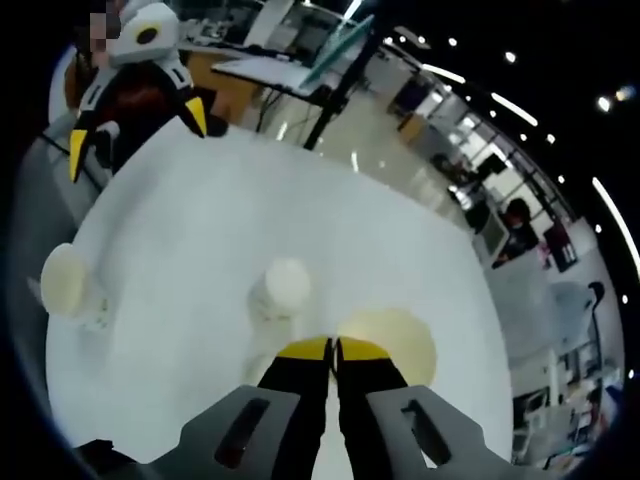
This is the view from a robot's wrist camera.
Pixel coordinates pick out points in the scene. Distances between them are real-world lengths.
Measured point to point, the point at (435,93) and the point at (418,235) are 536.5 cm apart.
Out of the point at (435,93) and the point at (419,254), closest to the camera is the point at (419,254).
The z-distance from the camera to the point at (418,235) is 58.3 cm.
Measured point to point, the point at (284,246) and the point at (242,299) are 11.4 cm apart.
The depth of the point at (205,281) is 23.9 cm.
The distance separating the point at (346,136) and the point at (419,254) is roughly 305.8 cm.
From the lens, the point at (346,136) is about 305.9 cm away.
